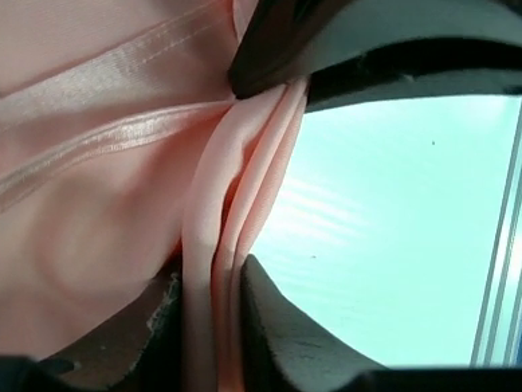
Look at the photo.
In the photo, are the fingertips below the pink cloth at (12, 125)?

Yep.

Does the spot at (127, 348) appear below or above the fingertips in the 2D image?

In the 2D image, the spot at (127, 348) is below the fingertips.

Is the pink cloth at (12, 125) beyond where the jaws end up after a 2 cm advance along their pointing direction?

nope

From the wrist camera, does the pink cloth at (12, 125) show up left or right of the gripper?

Hmm, left.

